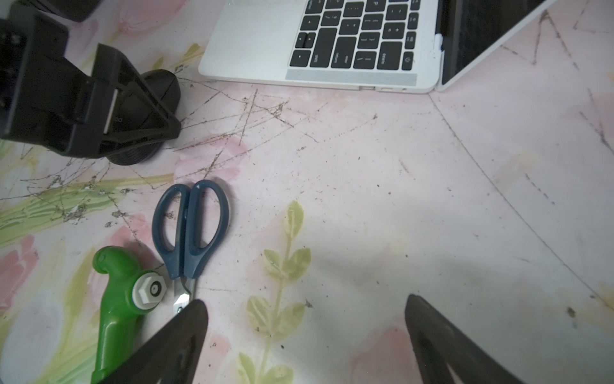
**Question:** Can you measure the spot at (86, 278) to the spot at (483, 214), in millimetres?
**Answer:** 311 mm

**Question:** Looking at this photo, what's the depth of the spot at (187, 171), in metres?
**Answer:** 0.195 m

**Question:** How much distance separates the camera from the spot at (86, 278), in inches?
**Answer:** 7.3 in

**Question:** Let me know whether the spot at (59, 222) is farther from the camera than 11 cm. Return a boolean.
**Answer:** true

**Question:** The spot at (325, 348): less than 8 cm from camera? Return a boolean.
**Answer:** false

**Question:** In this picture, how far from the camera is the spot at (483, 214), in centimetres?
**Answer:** 13.6 cm

